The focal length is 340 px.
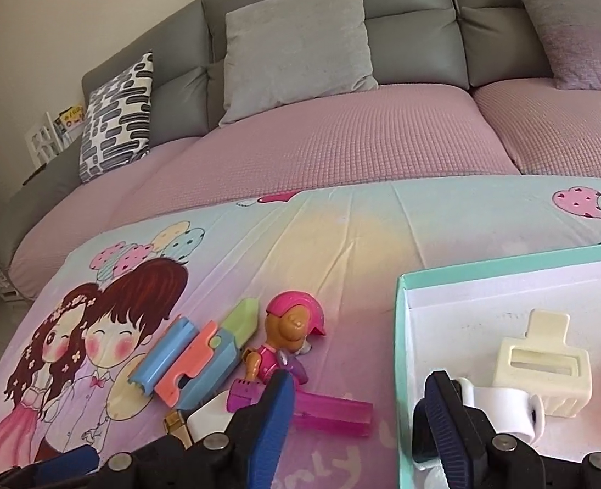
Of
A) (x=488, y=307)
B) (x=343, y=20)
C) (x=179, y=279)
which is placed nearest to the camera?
(x=488, y=307)

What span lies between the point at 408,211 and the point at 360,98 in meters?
0.467

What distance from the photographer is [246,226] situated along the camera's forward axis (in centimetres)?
37.0

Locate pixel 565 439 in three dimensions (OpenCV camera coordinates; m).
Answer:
(0.129, 0.094, 0.107)

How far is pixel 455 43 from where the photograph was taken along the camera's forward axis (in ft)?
2.381

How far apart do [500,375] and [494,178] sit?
25.2cm

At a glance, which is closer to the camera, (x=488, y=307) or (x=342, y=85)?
(x=488, y=307)

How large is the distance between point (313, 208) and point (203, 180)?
0.291m

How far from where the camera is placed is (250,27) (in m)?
0.787

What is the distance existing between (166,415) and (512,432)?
203 mm

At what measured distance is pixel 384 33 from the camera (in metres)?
0.751

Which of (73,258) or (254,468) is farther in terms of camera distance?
(73,258)

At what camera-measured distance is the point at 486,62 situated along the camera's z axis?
69.4 cm

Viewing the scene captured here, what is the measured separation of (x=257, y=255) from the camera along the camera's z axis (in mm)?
317

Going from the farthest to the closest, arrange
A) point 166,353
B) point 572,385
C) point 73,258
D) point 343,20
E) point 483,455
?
point 343,20, point 73,258, point 166,353, point 572,385, point 483,455

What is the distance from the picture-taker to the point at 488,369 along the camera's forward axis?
15.8 cm

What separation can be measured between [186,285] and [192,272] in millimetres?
18

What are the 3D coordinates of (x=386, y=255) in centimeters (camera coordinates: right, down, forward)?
(6.8, 0.8, 26.0)

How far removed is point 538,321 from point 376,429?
4.16 inches

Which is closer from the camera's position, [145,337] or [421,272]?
[421,272]

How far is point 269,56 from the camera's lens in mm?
752

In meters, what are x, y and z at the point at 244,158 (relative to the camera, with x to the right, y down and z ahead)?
(-0.100, -0.150, 0.572)

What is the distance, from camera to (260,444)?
0.247ft
